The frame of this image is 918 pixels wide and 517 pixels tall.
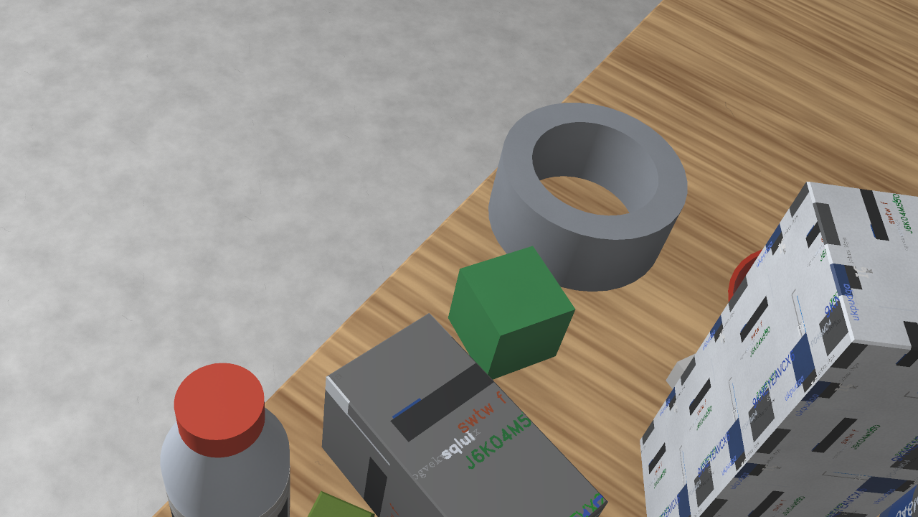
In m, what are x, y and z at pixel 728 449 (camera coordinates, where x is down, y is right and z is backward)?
(0.076, 0.107, -0.358)

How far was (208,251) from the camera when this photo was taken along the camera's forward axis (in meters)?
1.518

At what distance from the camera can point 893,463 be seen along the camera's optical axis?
0.336 meters

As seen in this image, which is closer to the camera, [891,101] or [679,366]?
[679,366]

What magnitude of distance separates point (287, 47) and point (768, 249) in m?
1.660

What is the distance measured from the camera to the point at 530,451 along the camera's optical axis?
383 mm

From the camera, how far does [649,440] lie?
45.7cm

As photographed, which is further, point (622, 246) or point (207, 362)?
point (207, 362)

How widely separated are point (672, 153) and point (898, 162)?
8.40 inches

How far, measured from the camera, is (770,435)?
1.061ft

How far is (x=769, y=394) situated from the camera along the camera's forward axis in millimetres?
328

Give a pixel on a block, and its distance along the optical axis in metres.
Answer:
(510,311), 0.457 metres

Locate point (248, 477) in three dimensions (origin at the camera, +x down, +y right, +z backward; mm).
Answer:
(78, -75, -321)

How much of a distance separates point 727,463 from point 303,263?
1233 mm

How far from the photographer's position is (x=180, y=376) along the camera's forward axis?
4.475 feet

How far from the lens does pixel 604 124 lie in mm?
553

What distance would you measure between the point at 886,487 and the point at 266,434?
0.239m

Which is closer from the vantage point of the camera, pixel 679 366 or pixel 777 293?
pixel 777 293
